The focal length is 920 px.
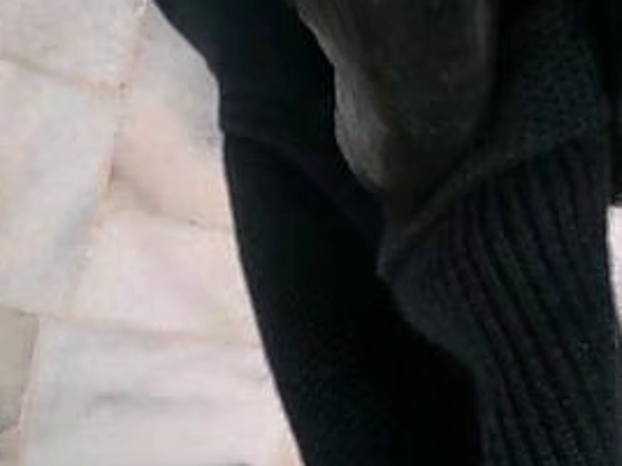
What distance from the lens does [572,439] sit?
0.207ft

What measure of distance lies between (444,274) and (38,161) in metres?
0.863

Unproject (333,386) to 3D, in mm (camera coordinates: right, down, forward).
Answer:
(2, 16, 97)

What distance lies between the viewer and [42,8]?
81.0 centimetres

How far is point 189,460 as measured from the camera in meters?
1.102

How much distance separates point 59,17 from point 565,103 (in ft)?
2.636

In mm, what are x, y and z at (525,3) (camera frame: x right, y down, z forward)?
(15, -16, 62)

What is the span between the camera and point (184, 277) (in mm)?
956

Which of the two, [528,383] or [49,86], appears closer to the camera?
[528,383]

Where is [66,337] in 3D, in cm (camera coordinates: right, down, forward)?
(-25.0, 10.9, 99.8)

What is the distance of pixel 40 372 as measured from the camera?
1.025m

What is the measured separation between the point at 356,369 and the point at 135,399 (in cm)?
98.7

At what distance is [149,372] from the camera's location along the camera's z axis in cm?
102.5

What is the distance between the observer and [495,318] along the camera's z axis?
0.207 feet

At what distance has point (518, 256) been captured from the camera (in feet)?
0.204

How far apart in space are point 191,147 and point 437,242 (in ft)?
2.695

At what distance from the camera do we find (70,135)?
34.34 inches

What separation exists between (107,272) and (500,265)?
3.005 feet

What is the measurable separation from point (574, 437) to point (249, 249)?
6.0 cm
